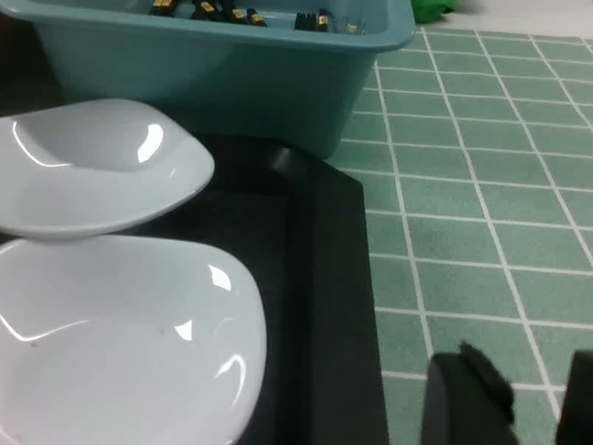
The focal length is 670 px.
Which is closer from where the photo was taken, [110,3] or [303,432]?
[303,432]

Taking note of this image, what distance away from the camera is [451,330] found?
0.298 meters

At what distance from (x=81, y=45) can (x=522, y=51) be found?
0.351 m

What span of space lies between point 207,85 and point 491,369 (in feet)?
0.984

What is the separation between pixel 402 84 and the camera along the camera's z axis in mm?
487

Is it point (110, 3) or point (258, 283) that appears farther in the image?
point (110, 3)

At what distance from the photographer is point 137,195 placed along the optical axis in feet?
1.130

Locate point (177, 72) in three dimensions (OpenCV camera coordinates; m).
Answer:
(-0.066, -0.083, 0.369)

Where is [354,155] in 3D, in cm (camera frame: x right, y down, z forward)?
(3.5, -4.1, 40.9)

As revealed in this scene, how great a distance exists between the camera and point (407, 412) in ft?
0.859

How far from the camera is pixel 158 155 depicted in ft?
1.187

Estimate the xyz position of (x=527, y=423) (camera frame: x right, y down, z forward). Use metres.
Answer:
(0.089, 0.077, 0.262)

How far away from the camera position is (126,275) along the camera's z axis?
28.8cm

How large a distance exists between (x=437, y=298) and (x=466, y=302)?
0.013 m

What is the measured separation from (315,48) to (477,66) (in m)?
0.218

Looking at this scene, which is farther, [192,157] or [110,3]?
[110,3]

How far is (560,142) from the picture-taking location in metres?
0.432

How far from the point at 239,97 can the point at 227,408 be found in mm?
197

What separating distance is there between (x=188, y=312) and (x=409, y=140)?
207 millimetres

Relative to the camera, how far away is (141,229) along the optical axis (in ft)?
1.100

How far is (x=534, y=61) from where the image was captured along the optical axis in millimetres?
532

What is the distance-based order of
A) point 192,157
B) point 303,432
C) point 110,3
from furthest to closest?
point 110,3 > point 192,157 > point 303,432

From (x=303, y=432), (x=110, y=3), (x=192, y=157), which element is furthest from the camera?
(x=110, y=3)
